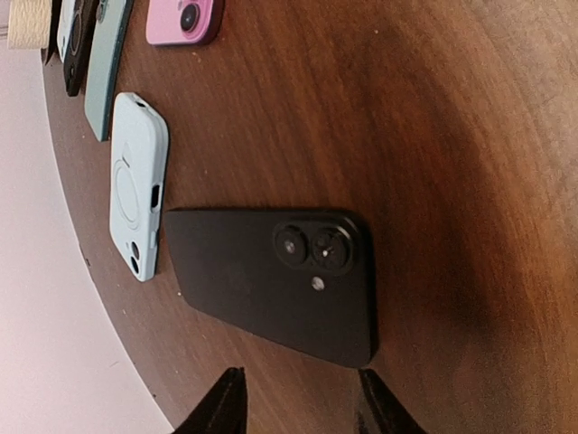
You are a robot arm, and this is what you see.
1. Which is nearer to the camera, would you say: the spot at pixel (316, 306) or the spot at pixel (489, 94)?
the spot at pixel (489, 94)
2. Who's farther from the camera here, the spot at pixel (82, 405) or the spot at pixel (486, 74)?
the spot at pixel (82, 405)
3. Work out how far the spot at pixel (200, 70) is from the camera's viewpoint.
13.8 centimeters
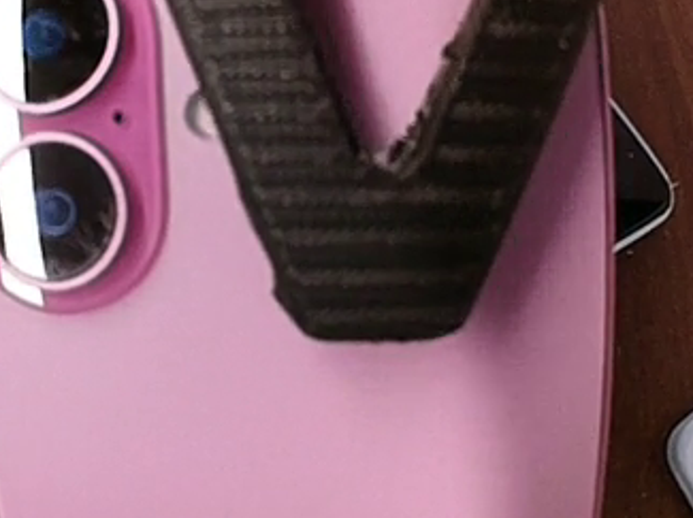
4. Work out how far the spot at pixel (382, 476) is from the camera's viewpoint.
7.4 centimeters
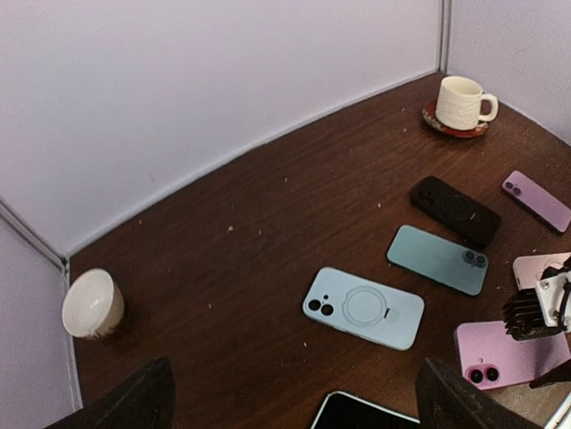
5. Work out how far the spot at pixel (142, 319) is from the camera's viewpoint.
42.0 centimeters
